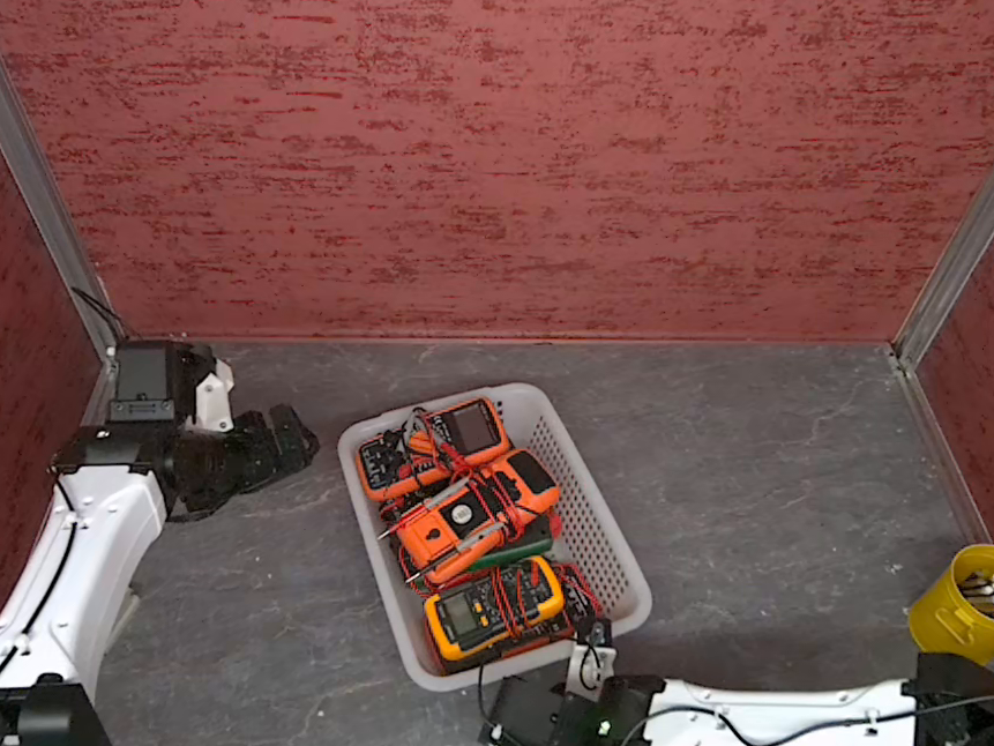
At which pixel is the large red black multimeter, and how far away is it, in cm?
(552, 599), 87.4 cm
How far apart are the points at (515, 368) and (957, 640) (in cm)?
63.7
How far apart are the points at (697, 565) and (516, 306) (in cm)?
45.5
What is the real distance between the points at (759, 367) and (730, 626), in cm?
42.1
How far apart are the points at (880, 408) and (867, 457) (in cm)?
10.2
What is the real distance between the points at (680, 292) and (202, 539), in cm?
73.4
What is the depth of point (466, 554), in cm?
86.6
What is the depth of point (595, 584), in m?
0.95
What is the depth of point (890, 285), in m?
1.19
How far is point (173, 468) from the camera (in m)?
0.61
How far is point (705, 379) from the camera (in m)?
1.21
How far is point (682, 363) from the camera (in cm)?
121.5
